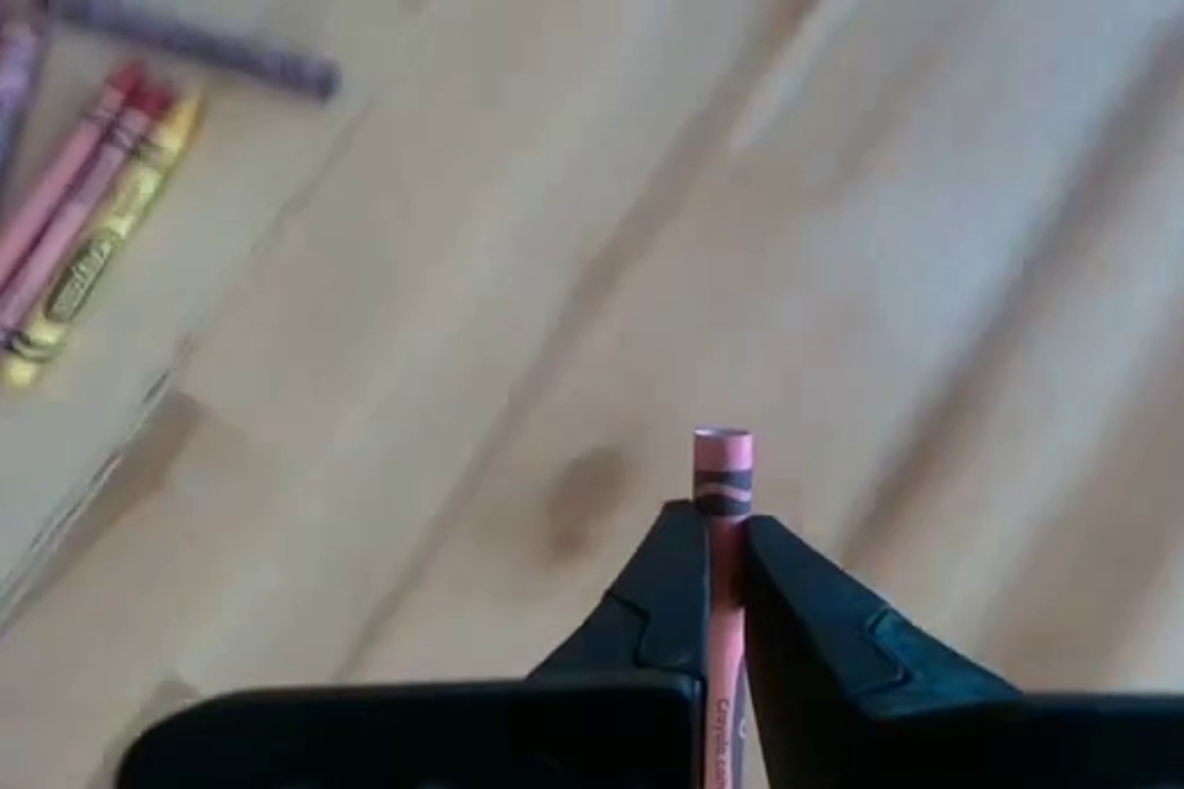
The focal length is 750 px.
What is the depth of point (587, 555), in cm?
20.3
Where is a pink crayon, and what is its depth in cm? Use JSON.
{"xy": [3, 254], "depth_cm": 20.1}
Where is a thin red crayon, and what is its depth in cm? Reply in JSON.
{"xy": [152, 102], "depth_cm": 20.6}
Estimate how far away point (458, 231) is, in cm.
20.8
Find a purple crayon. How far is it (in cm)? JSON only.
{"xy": [295, 70], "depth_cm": 21.0}
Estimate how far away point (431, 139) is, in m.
0.210
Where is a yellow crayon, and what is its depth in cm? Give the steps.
Pixel: (40, 341)
Endpoints: (9, 385), (199, 94)
Span in pixels = √((199 − 9)² + (385 − 94)²) = 348 px
Actual span ≈ 9.5 cm
Depth = focal length × actual span ÷ span in pixels = 750 × 9.5 ÷ 348 = 20.5 cm
